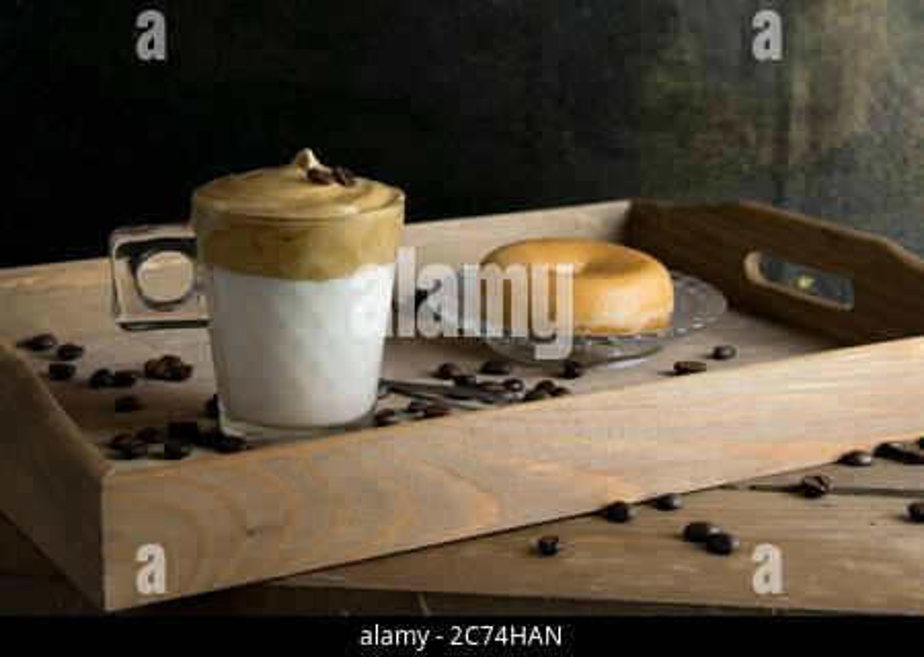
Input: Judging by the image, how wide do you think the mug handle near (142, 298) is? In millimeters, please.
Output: It measures about 35 mm.
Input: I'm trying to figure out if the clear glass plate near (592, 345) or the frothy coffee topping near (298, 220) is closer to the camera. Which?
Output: The frothy coffee topping, I think.
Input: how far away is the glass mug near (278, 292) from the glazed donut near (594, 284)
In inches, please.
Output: Close to 7.6 in.
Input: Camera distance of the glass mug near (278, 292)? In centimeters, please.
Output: The camera is 93.8 cm from the glass mug near (278, 292).
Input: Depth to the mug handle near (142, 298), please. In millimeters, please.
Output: Maybe 984 mm.
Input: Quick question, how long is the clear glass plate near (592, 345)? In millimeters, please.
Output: It's about 125 mm long.
